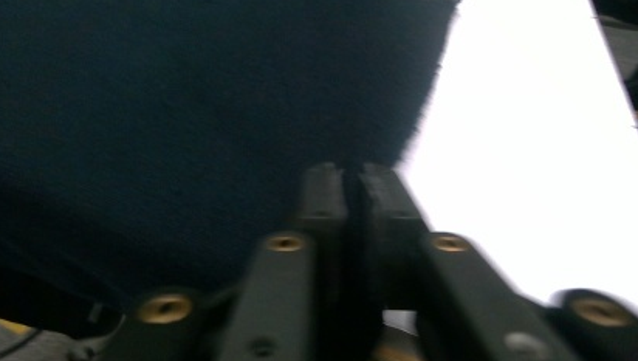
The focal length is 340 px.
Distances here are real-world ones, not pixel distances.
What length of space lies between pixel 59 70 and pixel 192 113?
79 mm

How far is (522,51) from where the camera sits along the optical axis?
205 millimetres

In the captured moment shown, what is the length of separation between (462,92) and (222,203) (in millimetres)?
136

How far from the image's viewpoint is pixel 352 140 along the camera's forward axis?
153mm

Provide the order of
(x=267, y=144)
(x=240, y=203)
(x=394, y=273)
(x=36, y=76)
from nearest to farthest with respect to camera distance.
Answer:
(x=394, y=273)
(x=240, y=203)
(x=267, y=144)
(x=36, y=76)

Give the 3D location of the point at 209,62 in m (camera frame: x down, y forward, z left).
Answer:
(-0.063, 0.179, 0.058)

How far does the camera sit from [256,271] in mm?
63

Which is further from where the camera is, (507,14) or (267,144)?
(507,14)

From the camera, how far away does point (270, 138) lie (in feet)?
0.501

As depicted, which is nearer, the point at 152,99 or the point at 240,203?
the point at 240,203

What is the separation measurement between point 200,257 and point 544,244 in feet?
0.394

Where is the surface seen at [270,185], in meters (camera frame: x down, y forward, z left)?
(0.002, 0.132, 0.019)

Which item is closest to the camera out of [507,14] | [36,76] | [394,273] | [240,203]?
[394,273]

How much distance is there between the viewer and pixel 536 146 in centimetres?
15.2

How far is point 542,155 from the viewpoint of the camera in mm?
149

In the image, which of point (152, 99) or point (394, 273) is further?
point (152, 99)

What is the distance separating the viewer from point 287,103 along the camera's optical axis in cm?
16.7

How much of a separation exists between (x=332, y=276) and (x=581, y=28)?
261 millimetres

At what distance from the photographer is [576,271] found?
113 mm

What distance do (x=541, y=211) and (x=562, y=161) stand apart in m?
0.034

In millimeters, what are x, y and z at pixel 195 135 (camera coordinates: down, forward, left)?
(-20, 152, 55)

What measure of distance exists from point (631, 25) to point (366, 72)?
87.08 inches

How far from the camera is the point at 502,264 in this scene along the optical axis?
0.377 ft
